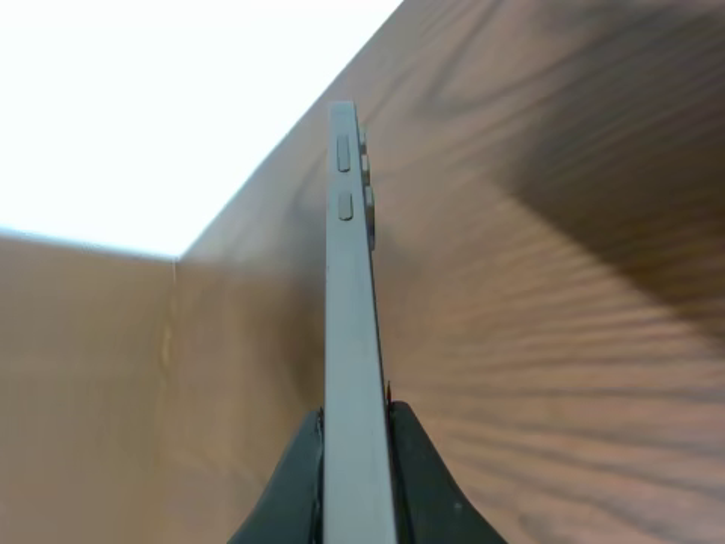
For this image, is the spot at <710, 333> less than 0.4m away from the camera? yes
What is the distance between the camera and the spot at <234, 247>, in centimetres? The depth is 62.4cm.
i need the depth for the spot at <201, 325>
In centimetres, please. The depth is 70.3cm.
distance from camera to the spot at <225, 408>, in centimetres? Around 56.2cm.
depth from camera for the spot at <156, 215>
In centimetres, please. I'd estimate 73.5cm.
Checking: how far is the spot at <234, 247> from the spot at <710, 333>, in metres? Looks like 0.539m.
